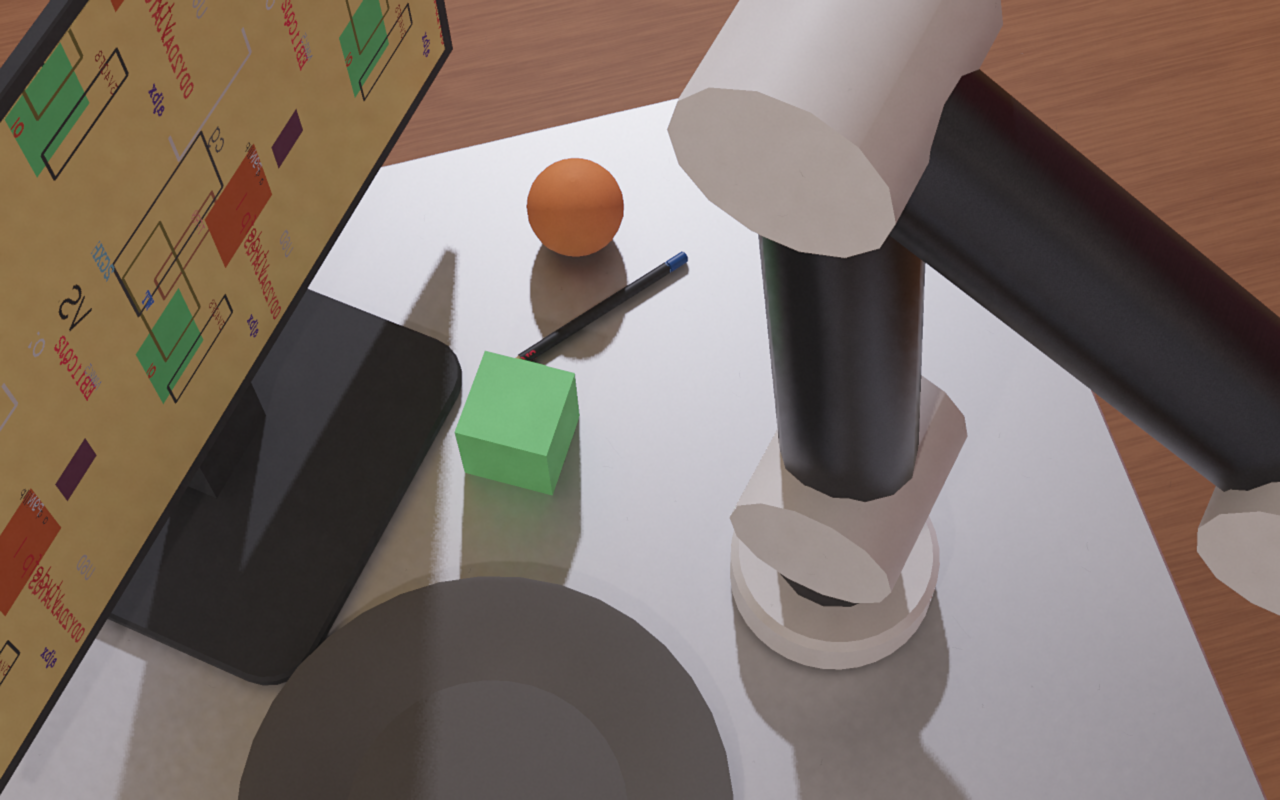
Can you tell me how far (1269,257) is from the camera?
6.414ft

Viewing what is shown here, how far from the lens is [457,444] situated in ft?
3.29

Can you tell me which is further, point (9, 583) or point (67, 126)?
point (9, 583)

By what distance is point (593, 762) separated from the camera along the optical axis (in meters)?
0.95

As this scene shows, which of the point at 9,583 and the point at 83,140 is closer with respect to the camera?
the point at 83,140

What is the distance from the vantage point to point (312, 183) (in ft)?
3.15

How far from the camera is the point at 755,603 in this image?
0.96 m

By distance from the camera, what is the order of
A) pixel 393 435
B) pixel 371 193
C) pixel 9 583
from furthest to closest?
pixel 371 193
pixel 393 435
pixel 9 583

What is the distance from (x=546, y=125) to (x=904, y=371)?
52.75 inches

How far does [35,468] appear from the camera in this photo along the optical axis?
2.625 feet

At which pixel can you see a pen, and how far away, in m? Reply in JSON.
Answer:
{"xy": [603, 307], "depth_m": 1.071}

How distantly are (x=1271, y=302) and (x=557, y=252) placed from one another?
1107mm

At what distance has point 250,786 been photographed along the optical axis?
0.94m

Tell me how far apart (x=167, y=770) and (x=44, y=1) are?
4.660ft

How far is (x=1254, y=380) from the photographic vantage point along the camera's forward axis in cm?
66.3

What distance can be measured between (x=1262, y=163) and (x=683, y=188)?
3.638 feet

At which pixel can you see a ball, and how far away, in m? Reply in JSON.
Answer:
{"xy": [575, 206], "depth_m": 1.049}

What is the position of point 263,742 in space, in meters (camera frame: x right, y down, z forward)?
(-0.192, 0.174, 0.949)

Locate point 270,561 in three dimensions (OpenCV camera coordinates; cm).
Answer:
(-19.9, 8.7, 100.1)
